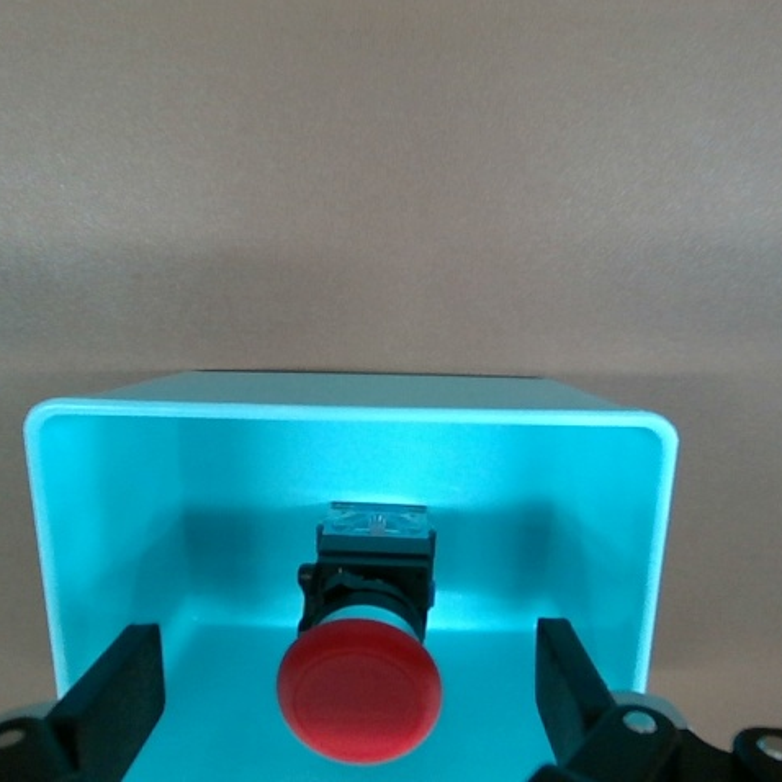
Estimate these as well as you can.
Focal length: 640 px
You're looking through the wrist camera. How would you move to aim straight at the red button at <359, 691>, in inches?
Right: 0.1 in, down: 0.0 in.
You're looking through the wrist camera. How would you move to aim straight at the cyan bin at <355, 409>, in inches?
Right: 0.1 in, up: 2.4 in.
